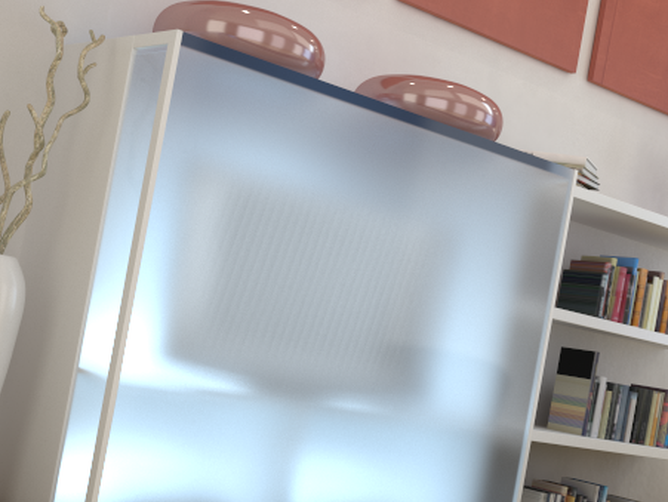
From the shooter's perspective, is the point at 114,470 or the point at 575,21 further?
the point at 575,21

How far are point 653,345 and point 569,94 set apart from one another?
1.25 metres

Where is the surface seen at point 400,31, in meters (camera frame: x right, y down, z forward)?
(0.25, -0.81, 4.95)

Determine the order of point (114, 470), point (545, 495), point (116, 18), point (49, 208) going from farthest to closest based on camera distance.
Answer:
point (545, 495), point (116, 18), point (49, 208), point (114, 470)

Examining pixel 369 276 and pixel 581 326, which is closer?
pixel 369 276

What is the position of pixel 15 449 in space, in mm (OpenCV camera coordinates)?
(-930, 581, 3838)

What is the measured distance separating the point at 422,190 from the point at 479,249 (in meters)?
0.32

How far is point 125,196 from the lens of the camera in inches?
143

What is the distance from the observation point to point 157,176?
3544 mm

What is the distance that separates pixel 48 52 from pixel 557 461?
286 cm

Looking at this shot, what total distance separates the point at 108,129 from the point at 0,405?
91 cm

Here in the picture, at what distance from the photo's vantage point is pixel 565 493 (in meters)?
5.12

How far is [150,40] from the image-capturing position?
3661 millimetres

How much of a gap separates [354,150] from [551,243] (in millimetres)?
937

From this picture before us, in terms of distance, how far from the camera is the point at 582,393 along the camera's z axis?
5.17 m

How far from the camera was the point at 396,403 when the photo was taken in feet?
13.5

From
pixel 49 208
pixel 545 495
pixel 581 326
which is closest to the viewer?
pixel 49 208

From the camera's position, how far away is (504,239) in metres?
4.38

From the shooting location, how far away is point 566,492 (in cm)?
512

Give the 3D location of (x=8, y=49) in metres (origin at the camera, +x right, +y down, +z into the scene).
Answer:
(-0.97, -0.60, 3.99)

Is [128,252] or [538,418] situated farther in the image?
[538,418]

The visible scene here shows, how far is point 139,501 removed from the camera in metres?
3.56

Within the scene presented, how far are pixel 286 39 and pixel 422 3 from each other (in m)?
1.22
